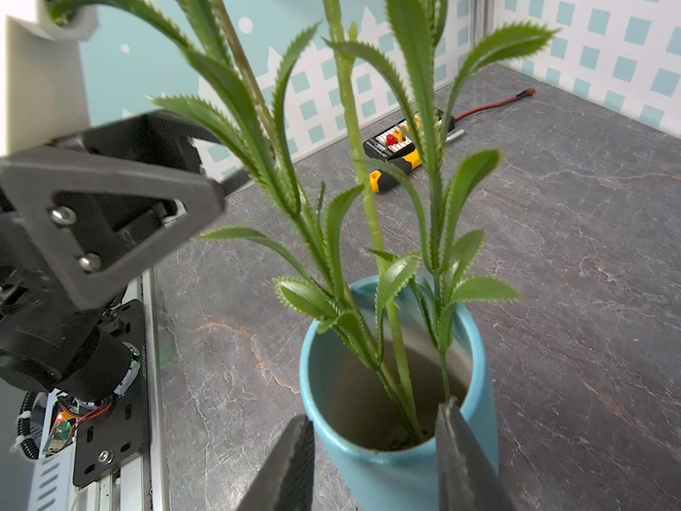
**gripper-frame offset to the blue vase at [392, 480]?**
8 millimeters to the right, 34 millimeters down and 11 millimeters forward.

